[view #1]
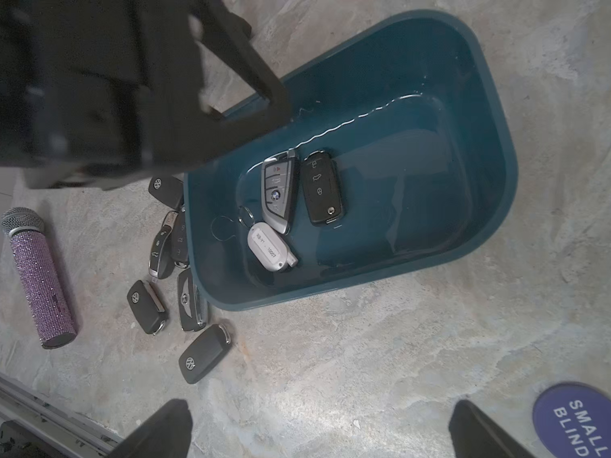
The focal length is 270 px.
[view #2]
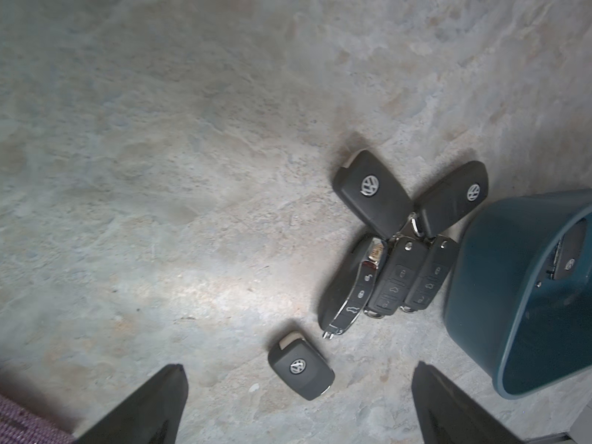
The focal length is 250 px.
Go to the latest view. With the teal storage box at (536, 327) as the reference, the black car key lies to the left in the picture.
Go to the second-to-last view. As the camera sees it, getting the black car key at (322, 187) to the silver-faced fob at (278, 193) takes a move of 2 inches left, 0 inches down and 1 inch forward.
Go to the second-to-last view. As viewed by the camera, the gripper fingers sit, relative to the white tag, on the right.
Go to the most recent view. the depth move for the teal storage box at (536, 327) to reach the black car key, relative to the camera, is closer
